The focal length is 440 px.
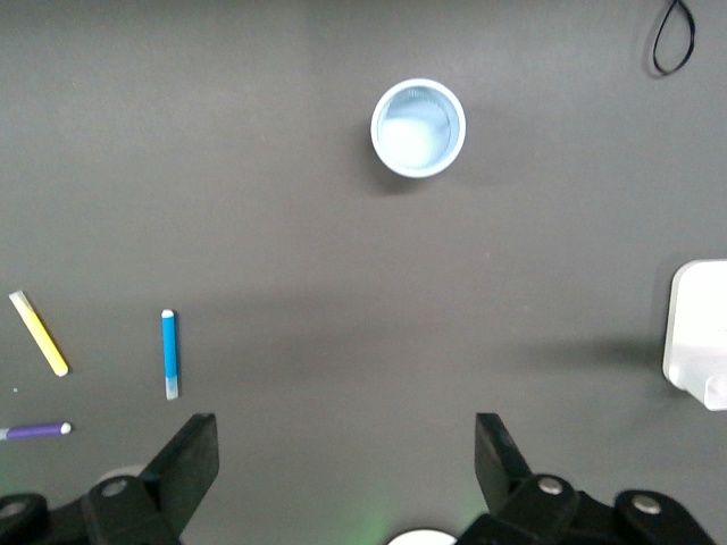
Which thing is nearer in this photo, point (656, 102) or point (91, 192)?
point (656, 102)

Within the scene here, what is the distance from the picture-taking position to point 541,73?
0.494 m

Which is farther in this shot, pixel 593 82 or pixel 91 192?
pixel 91 192

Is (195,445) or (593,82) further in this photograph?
(593,82)

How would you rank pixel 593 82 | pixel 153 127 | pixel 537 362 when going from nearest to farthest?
pixel 593 82 → pixel 153 127 → pixel 537 362

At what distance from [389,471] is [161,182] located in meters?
0.513

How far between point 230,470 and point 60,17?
640 millimetres

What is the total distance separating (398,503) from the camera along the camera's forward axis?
0.663 m

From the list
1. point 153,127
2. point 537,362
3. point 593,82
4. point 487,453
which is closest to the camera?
point 487,453

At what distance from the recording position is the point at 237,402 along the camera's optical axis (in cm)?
63.5

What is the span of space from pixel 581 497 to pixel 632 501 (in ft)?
0.037

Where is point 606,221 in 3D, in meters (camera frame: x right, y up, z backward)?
(0.292, 0.064, -0.533)

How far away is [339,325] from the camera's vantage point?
0.592 meters

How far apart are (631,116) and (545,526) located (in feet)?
1.779

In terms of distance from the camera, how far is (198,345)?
615mm

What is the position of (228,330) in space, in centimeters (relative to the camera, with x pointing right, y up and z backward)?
(-19.0, -7.8, -60.6)

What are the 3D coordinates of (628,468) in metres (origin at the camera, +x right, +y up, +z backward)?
(0.374, -0.277, -0.620)

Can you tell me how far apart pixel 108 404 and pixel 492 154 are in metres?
0.647

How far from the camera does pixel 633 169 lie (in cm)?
51.5

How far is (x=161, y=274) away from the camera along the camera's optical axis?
590 millimetres

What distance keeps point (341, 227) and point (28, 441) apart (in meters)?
0.603

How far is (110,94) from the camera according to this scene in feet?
1.746

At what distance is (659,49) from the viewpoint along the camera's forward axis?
47.9cm
